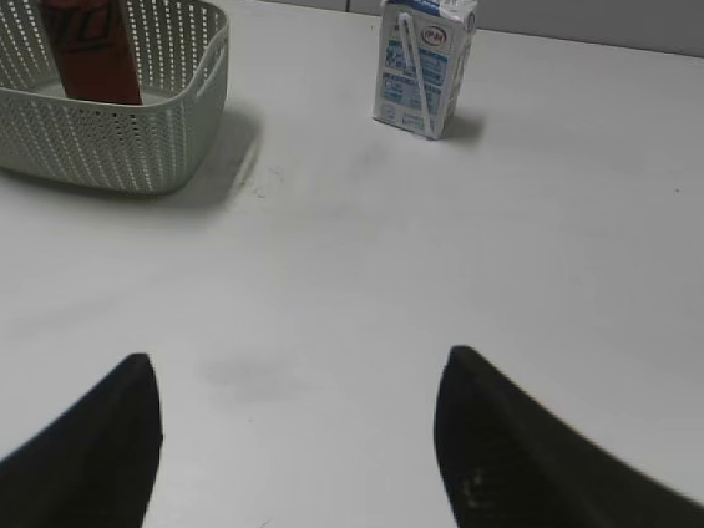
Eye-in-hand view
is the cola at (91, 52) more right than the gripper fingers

no

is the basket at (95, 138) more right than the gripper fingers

no

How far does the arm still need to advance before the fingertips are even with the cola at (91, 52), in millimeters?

343 millimeters

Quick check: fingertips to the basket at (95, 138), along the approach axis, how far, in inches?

11.8 inches

